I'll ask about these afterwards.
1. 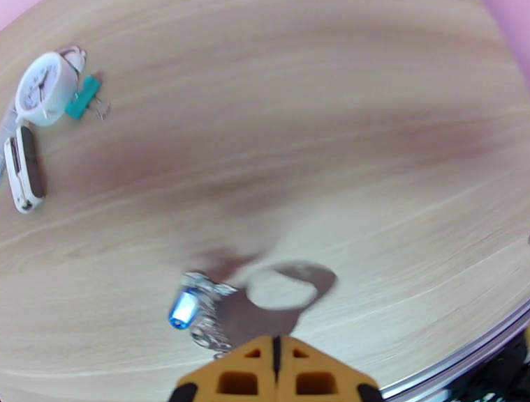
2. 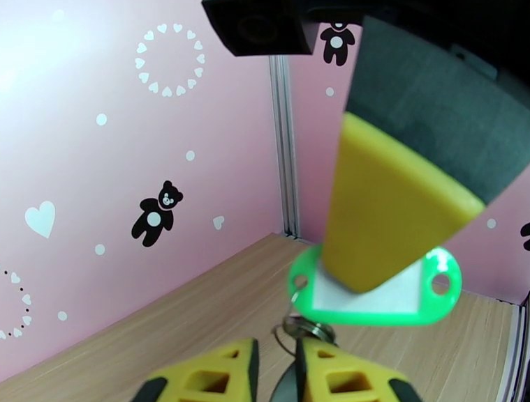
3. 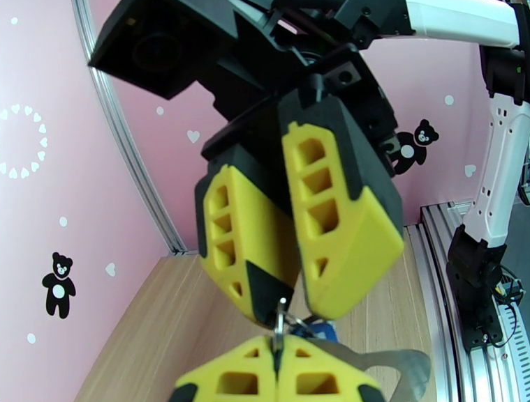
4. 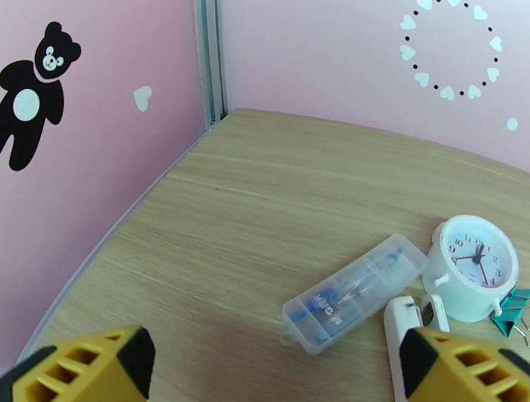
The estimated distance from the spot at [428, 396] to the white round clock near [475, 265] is 173 mm.
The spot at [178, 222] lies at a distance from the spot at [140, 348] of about 208 mm.
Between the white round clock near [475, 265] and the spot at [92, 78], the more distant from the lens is the spot at [92, 78].
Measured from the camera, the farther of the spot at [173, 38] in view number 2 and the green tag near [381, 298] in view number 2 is the spot at [173, 38] in view number 2.
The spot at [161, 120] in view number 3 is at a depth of 730 mm.
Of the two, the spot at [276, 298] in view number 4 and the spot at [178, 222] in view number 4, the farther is the spot at [178, 222] in view number 4.
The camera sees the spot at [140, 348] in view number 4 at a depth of 81 mm.
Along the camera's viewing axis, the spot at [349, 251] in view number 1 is 280 mm out.
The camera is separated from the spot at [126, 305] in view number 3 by 683 mm.
